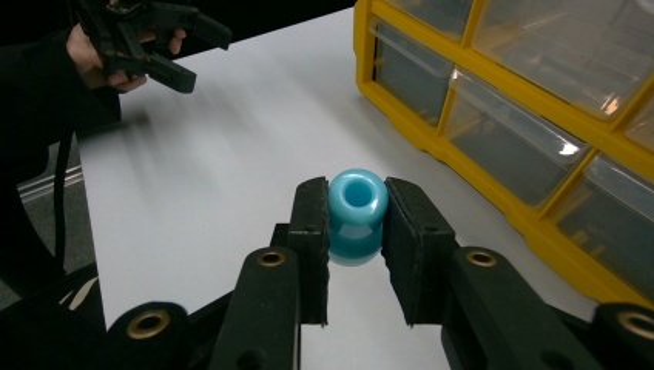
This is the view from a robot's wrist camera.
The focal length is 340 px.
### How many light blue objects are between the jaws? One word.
One

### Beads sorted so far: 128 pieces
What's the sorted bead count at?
128 pieces have been sorted so far.

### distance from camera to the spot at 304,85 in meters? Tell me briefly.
Somewhere near 0.451 metres.

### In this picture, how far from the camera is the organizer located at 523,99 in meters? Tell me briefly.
I'd say 0.238 metres.

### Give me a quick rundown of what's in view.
A black two-jaw gripper is holding a shiny light blue, rounded object with a hole in the top, above a white tabletop. A yellow-framed organizer with clear drawers sits on the right. At the upper left, a hand in a dark sleeve is holding another black device.

